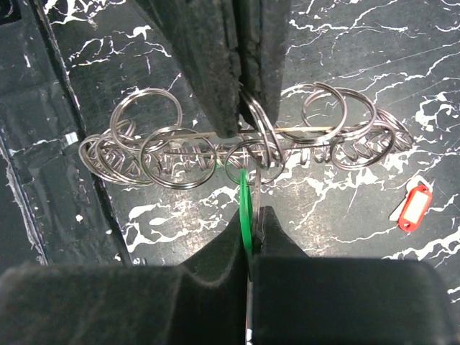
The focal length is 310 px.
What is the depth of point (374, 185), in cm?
31.0
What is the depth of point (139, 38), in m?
0.287
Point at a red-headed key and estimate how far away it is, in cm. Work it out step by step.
Pixel: (420, 194)
Endpoints: (406, 230), (425, 185)
Apparent span = √((425 - 406)² + (230 - 185)²) = 49 px
True span ≈ 4.9 cm
Depth = focal length × true span / apparent span = 310 × 4.9 / 49 = 31.0 cm
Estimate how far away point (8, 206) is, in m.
0.280
